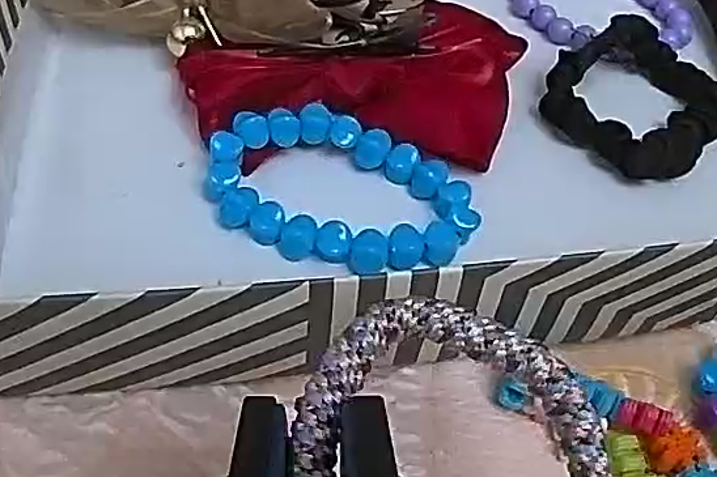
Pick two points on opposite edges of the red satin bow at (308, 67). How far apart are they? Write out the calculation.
True size ≈ 9.7 cm
Endpoints: (185, 53), (508, 92)
Size in the image = √((508 − 185)² + (92 − 53)²) = 325 px
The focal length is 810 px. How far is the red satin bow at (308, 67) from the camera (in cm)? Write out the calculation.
Distance from the camera = focal length × true size / size in the image = 810 × 9.7 / 325 = 24.2 cm
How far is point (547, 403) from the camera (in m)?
0.125
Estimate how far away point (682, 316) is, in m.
0.183
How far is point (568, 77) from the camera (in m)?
0.243
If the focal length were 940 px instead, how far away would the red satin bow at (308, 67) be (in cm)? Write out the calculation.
Distance from the camera = focal length × true size / size in the image = 940 × 9.7 / 325 = 28.1 cm
